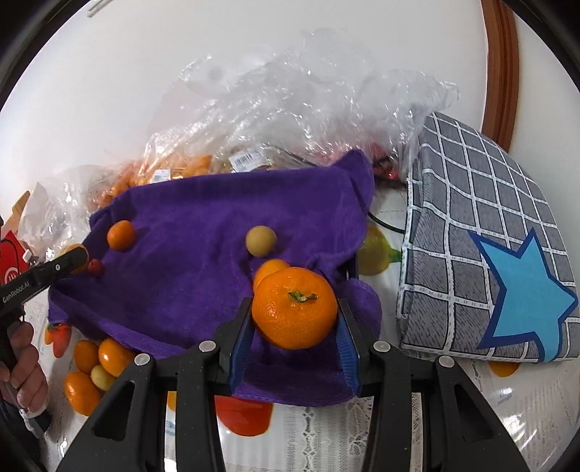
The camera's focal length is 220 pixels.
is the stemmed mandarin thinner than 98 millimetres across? Yes.
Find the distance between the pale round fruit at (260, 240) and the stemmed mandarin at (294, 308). 98 millimetres.
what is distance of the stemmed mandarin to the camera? 96 millimetres.
